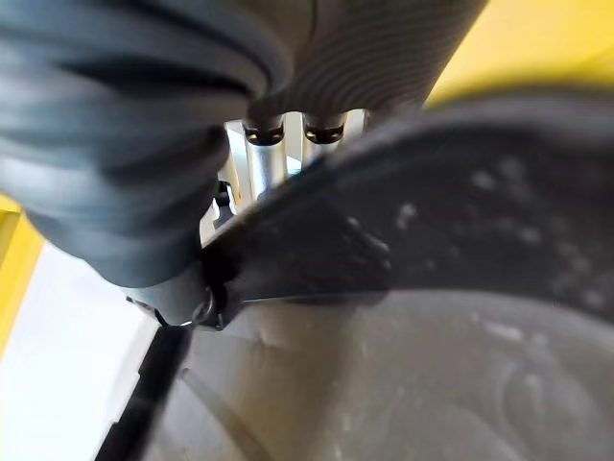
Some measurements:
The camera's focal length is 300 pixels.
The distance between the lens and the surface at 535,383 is 9 cm.
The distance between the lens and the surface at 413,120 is 6 cm.
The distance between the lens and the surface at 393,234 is 9 cm.
